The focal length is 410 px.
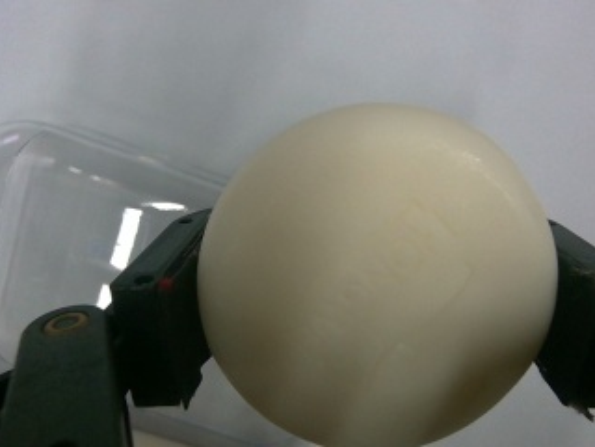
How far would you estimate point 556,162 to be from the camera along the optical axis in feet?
0.446

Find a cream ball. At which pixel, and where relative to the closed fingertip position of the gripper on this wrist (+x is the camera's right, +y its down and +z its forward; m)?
(376, 270), offset (-0.004, 0.000, -0.047)

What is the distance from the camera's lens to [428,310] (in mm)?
66

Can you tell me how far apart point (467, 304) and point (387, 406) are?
23 mm

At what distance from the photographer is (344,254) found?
0.066 metres

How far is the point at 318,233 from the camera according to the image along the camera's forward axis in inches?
2.61

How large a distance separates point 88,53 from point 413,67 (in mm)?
111

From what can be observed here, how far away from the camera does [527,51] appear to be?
13.1 cm

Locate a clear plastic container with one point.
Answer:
[49, 252]

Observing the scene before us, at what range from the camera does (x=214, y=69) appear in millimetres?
140

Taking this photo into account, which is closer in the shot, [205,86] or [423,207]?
[423,207]

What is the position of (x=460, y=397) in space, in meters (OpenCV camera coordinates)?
(0.029, 0.031, 0.070)

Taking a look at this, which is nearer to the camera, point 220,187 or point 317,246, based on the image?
point 317,246

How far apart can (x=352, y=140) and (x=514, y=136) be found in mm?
98

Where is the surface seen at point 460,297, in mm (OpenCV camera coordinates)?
(27, 12, 66)

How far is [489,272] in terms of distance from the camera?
6.5 cm

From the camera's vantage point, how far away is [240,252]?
7.1 cm

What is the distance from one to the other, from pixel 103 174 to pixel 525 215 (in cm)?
13.6

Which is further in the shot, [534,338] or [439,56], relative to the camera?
[439,56]
